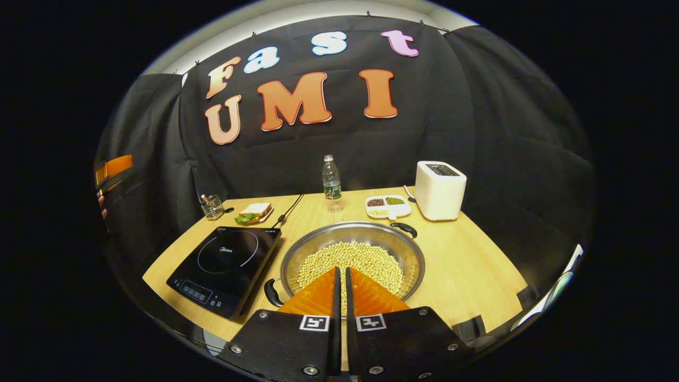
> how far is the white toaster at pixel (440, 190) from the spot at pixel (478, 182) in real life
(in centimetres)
about 51.5 centimeters
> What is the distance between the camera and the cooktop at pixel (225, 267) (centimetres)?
about 30.2 centimeters
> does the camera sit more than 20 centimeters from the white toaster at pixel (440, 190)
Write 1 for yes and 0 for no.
1
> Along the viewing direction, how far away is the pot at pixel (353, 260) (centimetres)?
about 35.8 centimeters
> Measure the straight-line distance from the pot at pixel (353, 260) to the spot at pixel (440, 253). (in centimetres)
about 21.3 centimeters
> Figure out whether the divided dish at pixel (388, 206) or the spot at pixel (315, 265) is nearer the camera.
the spot at pixel (315, 265)
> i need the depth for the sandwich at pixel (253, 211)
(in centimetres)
about 58.7 centimeters
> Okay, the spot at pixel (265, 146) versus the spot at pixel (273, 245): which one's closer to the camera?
the spot at pixel (273, 245)
